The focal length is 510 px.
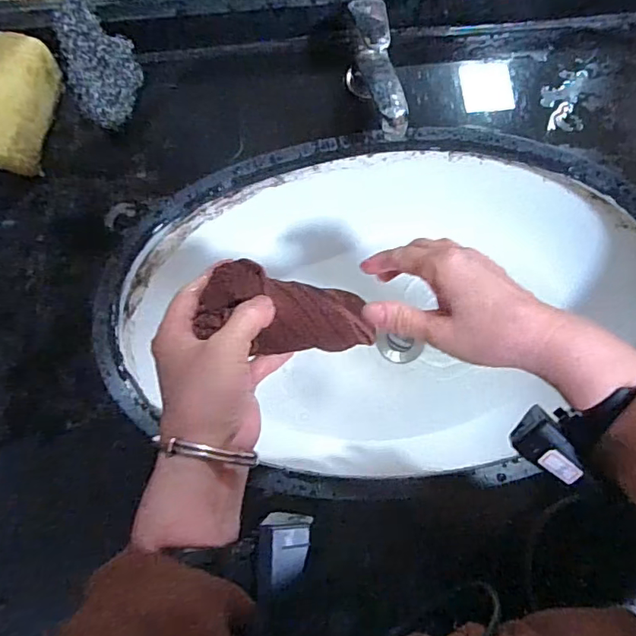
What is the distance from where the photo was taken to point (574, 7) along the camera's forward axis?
466 mm

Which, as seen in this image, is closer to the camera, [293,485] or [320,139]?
[293,485]

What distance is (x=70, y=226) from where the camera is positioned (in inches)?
19.54

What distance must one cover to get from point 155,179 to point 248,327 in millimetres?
255

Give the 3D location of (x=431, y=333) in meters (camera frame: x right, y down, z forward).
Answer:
(0.072, 0.010, 0.312)

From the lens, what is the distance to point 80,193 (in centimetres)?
50.3

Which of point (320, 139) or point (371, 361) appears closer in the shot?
point (320, 139)

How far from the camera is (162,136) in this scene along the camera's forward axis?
50.5cm

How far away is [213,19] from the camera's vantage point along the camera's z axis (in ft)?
1.586

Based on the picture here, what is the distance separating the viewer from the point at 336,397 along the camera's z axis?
0.578 metres

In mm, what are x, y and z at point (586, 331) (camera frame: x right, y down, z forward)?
(155, 8, 275)

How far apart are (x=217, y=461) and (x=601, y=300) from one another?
1.447ft

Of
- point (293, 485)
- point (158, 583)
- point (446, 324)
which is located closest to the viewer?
point (158, 583)

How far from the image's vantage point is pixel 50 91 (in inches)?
19.73

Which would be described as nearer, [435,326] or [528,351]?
[528,351]

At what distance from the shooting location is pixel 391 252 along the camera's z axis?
0.349m

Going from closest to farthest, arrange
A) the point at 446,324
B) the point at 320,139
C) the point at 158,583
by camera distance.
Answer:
1. the point at 158,583
2. the point at 446,324
3. the point at 320,139

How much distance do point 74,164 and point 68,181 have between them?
1.7cm

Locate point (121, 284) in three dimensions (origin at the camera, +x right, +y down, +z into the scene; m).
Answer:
(-0.171, -0.030, 0.484)

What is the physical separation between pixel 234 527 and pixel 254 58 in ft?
1.357

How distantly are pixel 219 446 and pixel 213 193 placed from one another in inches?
11.15

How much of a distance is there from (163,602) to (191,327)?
15.3 centimetres

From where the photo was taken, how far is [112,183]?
501mm
